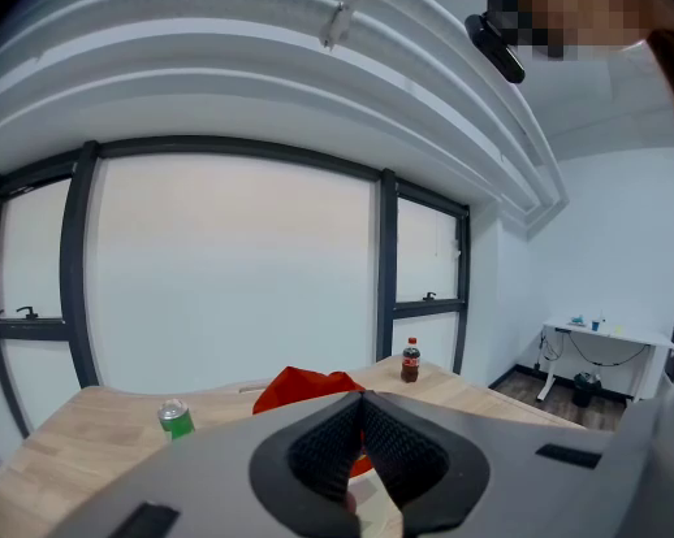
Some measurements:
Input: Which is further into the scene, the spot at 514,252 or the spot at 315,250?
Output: the spot at 514,252
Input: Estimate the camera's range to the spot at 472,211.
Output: ~149.6 cm
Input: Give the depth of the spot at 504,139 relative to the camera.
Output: ~88.1 cm
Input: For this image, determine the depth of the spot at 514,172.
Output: ~117.4 cm
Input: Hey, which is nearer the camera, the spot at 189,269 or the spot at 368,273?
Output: the spot at 189,269
